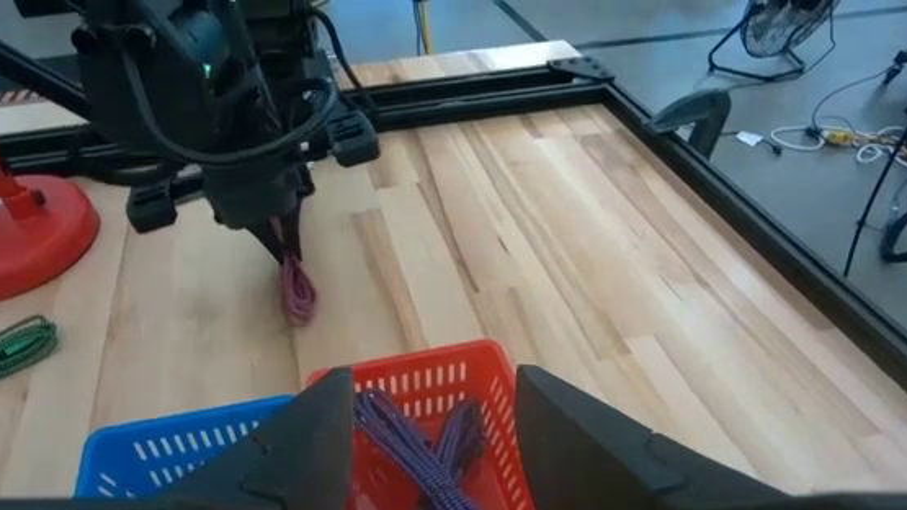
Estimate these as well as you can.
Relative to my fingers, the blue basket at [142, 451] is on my left.
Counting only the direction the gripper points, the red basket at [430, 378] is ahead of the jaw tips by 182 millimetres.
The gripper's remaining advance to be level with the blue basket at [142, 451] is 142 millimetres.
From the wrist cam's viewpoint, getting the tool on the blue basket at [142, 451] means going down.
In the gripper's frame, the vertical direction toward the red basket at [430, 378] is down.
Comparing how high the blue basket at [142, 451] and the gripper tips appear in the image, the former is lower.
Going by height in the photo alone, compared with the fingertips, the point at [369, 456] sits lower.
